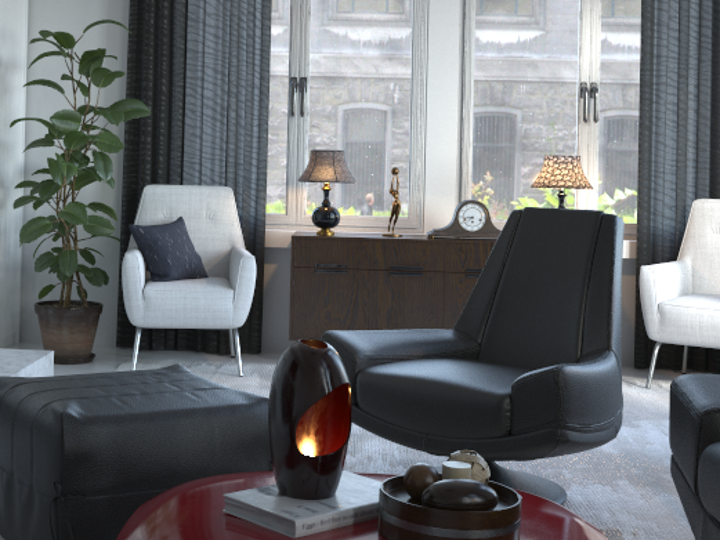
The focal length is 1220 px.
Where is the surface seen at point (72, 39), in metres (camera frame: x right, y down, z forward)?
(-1.29, -1.03, 5.36)

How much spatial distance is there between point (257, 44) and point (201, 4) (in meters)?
0.34

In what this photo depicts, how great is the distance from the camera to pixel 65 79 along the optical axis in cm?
564

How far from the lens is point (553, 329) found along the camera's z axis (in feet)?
12.4

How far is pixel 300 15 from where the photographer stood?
19.7ft

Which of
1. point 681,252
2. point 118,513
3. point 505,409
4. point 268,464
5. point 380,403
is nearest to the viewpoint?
point 118,513

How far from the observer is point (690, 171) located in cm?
599

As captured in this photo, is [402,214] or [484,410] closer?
[484,410]

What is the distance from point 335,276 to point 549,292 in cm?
193

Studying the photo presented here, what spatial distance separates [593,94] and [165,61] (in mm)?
2089

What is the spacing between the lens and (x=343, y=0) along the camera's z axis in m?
6.04

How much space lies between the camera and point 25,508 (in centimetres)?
286

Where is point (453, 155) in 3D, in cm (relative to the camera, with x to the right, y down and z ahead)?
(46, -57, 607)

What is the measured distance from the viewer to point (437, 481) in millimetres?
2193

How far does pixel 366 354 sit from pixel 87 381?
0.87m

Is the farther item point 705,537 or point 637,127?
point 637,127

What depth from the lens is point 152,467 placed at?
2.82 metres

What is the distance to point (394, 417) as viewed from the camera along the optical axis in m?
3.47

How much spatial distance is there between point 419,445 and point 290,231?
2.74 meters

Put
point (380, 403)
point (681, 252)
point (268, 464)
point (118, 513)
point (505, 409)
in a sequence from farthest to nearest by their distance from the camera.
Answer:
point (681, 252), point (380, 403), point (505, 409), point (268, 464), point (118, 513)

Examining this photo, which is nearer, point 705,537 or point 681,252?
point 705,537

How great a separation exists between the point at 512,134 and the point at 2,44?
2516 millimetres

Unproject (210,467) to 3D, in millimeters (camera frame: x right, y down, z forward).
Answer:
(-351, 460, 2904)
